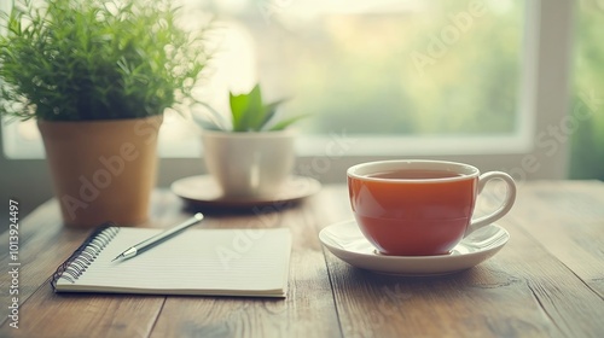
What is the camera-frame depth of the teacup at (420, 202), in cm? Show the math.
Edge pixels: (349, 199), (515, 199)
Actual span across the line of sight ≈ 17.7 cm
Apparent span = 515 − 349 = 166 px
Focal length ≈ 750 px
Distance = focal length × actual span / apparent span = 750 × 17.7 / 166 = 80.0 cm
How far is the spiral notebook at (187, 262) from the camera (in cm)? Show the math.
Edge pixels: (62, 272), (289, 275)
Actual span across the line of sight ≈ 25.1 cm
Apparent span = √((289 − 62)² + (275 − 272)²) = 227 px
Distance = focal length × actual span / apparent span = 750 × 25.1 / 227 = 82.9 cm
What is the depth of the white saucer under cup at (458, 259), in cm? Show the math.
Edge pixels: (318, 237), (507, 242)
Actual span across the line of sight ≈ 19.8 cm
Apparent span = √((507 − 318)² + (242 − 237)²) = 189 px
Distance = focal length × actual span / apparent span = 750 × 19.8 / 189 = 78.6 cm
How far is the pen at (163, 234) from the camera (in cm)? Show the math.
Edge pixels: (113, 261), (203, 215)
Actual span across the line of sight ≈ 12.3 cm
Apparent span = √((203 − 113)² + (261 − 215)²) = 101 px
Distance = focal length × actual span / apparent span = 750 × 12.3 / 101 = 91.3 cm
